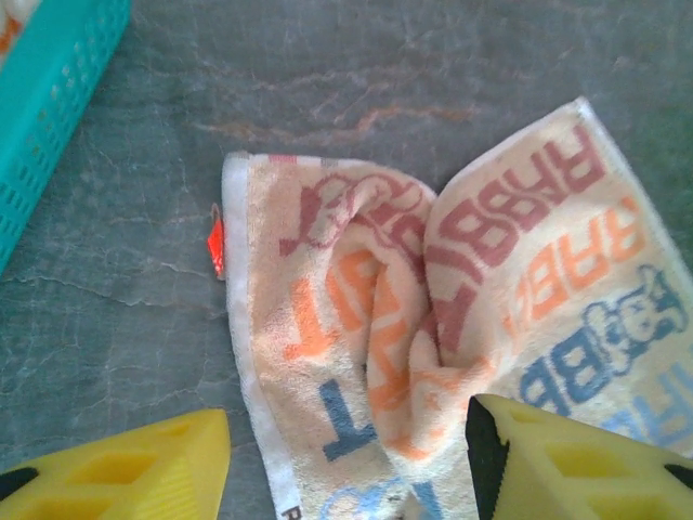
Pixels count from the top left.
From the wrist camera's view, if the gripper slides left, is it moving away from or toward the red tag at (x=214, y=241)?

toward

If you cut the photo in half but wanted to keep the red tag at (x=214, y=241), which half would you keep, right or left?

left

